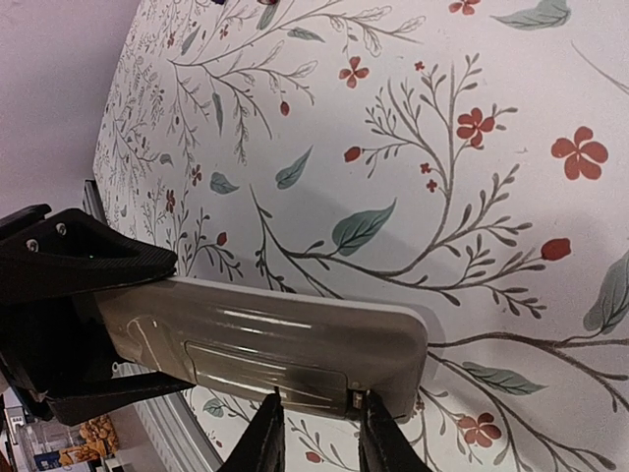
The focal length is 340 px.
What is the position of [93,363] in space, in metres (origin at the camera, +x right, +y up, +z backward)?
(-0.111, -0.064, -0.133)

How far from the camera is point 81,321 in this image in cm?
14.7

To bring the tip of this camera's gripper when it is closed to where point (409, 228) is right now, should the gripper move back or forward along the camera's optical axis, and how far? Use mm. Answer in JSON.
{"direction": "forward", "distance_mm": 21}

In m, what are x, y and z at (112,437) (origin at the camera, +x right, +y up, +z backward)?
(-0.393, -0.392, -0.483)

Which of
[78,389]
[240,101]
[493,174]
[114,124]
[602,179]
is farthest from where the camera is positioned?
[114,124]

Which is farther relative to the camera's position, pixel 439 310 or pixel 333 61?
pixel 333 61

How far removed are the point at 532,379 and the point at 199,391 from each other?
22.2cm

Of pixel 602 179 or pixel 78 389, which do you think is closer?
pixel 602 179

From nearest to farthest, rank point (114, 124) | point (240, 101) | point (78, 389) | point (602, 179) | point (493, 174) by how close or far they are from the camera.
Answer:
point (602, 179) → point (493, 174) → point (78, 389) → point (240, 101) → point (114, 124)

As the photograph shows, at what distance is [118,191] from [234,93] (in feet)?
0.835

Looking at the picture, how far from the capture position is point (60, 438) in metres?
0.418

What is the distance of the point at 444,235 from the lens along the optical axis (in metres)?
0.106

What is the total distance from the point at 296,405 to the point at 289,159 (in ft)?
0.348

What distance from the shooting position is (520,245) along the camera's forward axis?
89mm

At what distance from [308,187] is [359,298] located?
5.3cm

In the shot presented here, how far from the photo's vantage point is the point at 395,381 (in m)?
0.090

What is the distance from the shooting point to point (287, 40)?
0.512 feet

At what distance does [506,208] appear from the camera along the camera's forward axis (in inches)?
3.61

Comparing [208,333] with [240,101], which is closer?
[208,333]

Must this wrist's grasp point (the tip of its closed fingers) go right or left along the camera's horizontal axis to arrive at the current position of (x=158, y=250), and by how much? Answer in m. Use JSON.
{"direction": "left", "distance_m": 0.064}

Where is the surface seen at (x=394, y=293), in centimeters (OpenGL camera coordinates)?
(2.9, -2.2, -11.9)

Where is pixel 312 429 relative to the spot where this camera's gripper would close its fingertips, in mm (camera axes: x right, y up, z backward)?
(-3, -44, -54)

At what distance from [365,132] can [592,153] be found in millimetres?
83

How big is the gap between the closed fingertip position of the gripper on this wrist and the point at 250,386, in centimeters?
2.5

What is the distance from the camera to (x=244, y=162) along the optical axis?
0.585 ft

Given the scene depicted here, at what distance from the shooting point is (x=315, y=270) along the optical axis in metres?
0.144

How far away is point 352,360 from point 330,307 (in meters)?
0.017
